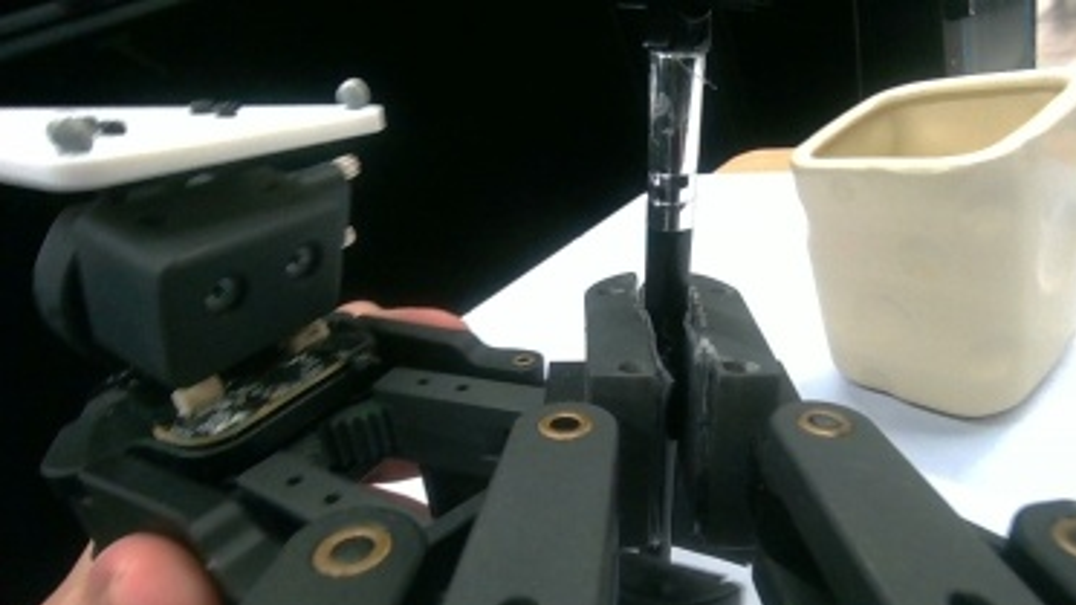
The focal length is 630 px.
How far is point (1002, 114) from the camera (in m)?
0.236
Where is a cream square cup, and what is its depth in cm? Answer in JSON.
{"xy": [944, 175], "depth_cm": 18.8}
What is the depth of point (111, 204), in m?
0.121
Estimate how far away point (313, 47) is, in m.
0.960
